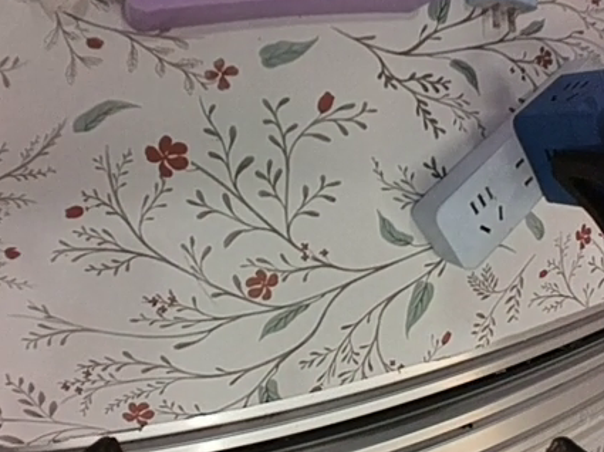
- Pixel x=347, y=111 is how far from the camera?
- 0.243 metres.
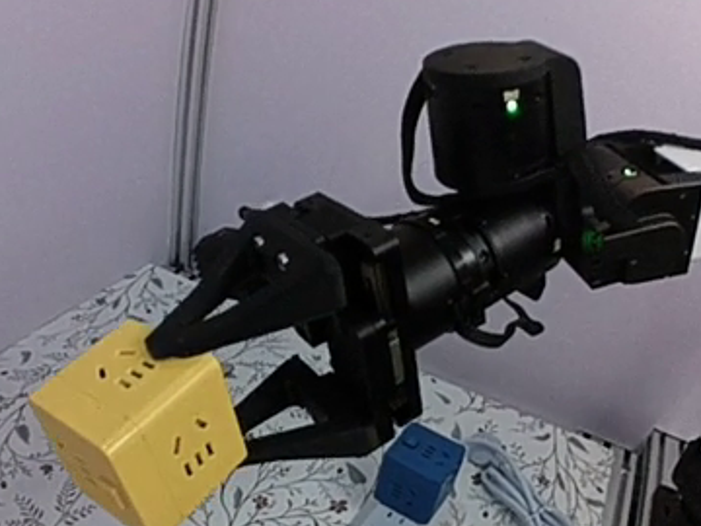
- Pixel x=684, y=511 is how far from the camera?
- 0.570 metres.
